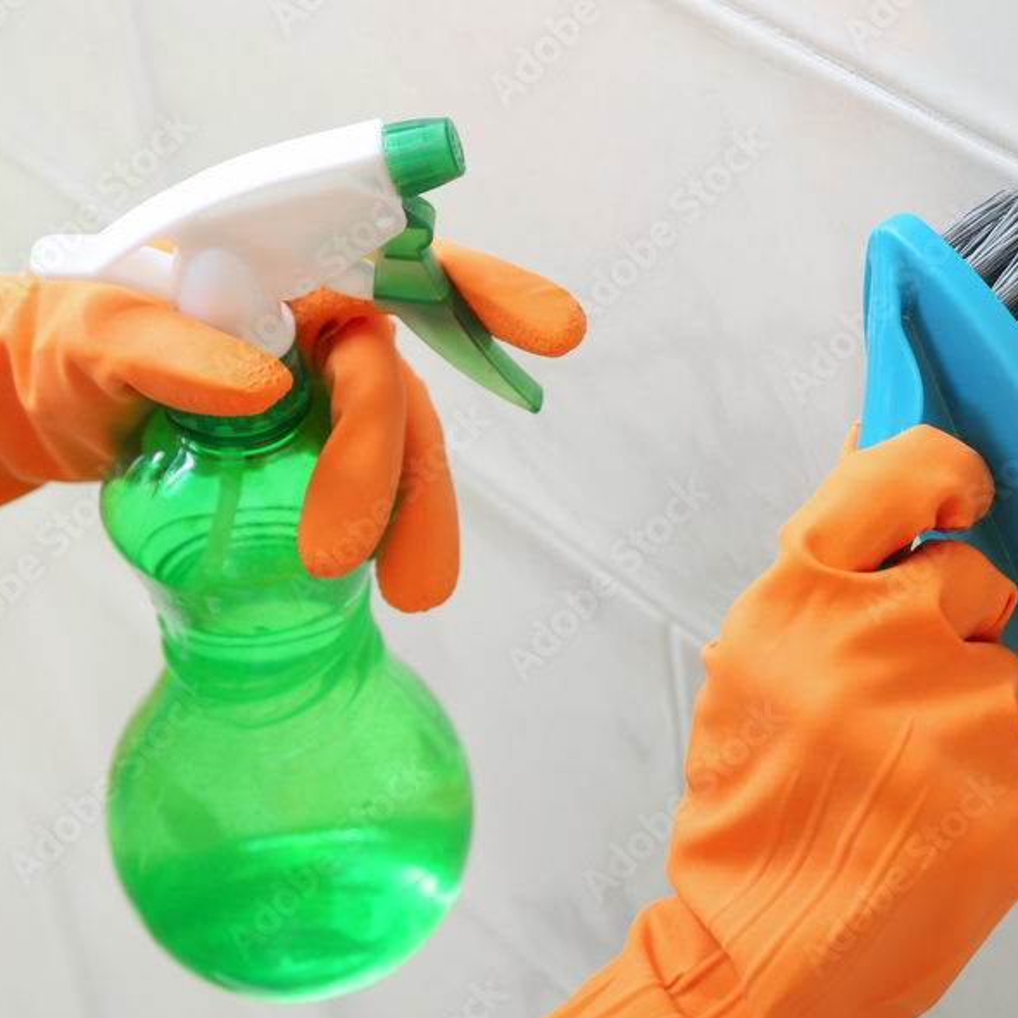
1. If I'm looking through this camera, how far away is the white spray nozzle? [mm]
449 millimeters.
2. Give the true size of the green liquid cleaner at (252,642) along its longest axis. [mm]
202 millimeters.
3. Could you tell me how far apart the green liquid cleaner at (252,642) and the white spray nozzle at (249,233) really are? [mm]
103 millimeters.
